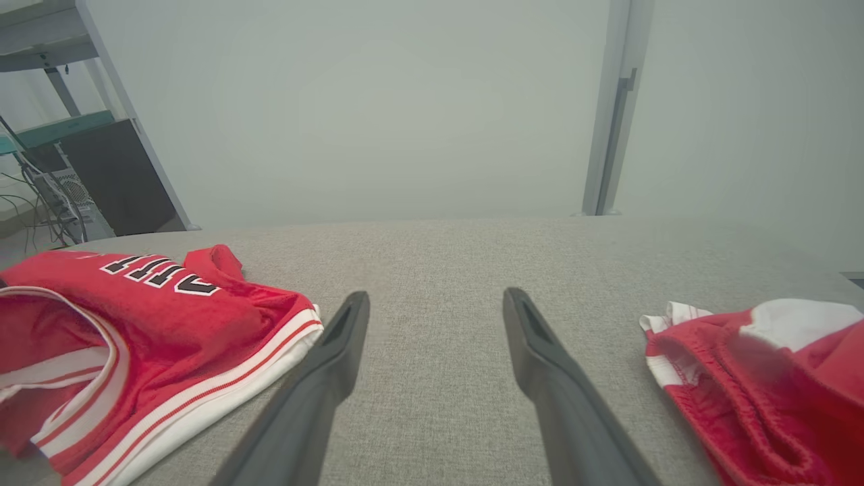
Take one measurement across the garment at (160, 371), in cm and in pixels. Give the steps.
Actual size: about 12.8 cm
Edges: (156, 255), (163, 456)
Size in the image = sqrt((163 - 156)^2 + (456 - 255)^2) = 201 px
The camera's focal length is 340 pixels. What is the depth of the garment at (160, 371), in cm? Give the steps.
Distance = focal length * actual size / size in the image = 340 * 12.8 / 201 = 21.7 cm
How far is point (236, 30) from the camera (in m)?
0.572
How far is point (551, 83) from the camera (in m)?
0.574
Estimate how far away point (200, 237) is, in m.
0.463
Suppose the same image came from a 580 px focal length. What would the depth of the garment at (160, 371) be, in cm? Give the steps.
Distance = focal length * actual size / size in the image = 580 * 12.8 / 201 = 36.9 cm
